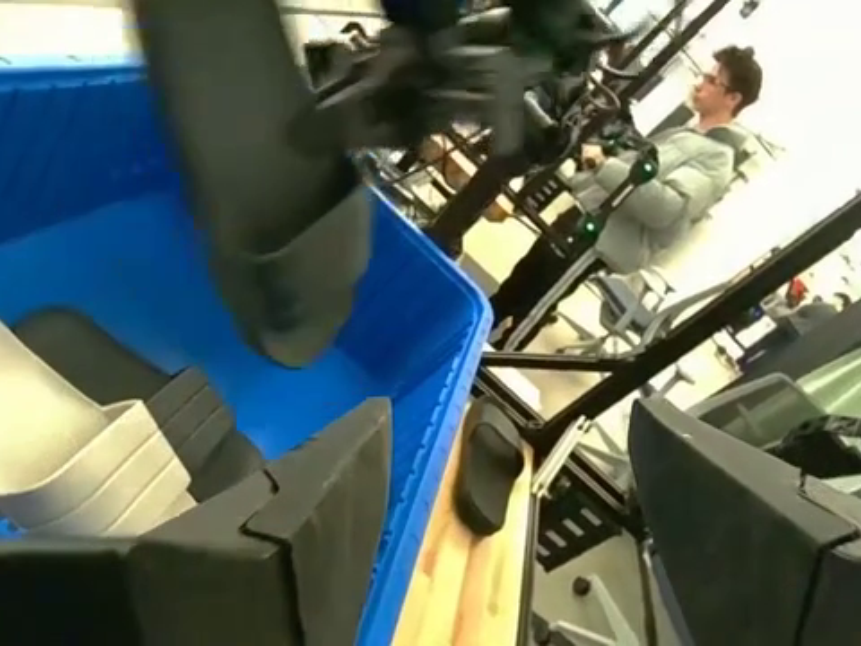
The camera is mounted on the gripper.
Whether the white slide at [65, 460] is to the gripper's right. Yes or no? No
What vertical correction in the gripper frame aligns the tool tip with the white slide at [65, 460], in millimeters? down: 150
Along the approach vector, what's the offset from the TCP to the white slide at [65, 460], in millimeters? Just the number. 220
